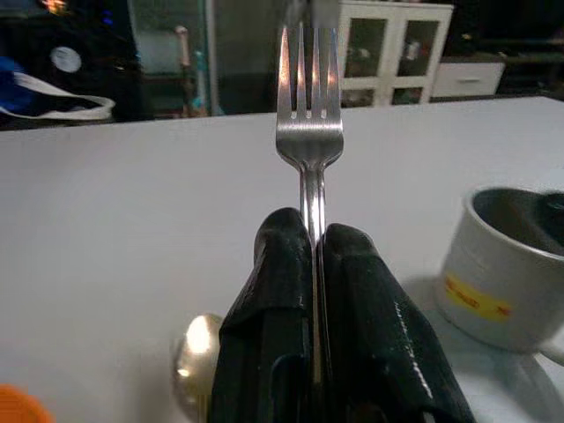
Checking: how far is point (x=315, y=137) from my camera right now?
13.0 centimetres

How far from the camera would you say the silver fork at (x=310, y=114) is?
13.3 centimetres

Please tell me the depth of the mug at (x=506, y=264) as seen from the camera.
20.3 centimetres

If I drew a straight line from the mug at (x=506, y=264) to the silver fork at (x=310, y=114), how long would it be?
15.1 centimetres

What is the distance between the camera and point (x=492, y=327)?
22.2 centimetres

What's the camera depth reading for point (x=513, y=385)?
20.6 centimetres

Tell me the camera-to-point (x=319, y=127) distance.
13.1 centimetres

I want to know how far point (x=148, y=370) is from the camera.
20.5 centimetres

